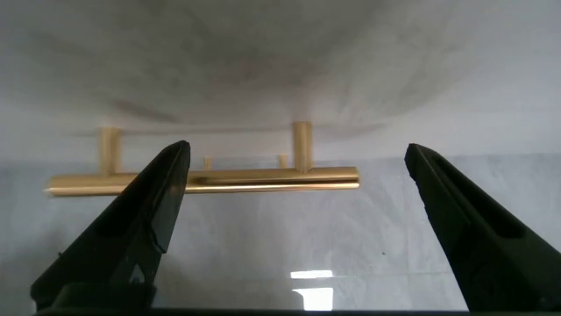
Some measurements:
estimated 3D distance, point 176,293 to point 335,211 = 33 centimetres
point 216,247 depth value = 52 centimetres
camera-to-point 539,215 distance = 52 centimetres
point 284,280 depth value = 52 centimetres
depth reading for point 335,211 = 52 centimetres
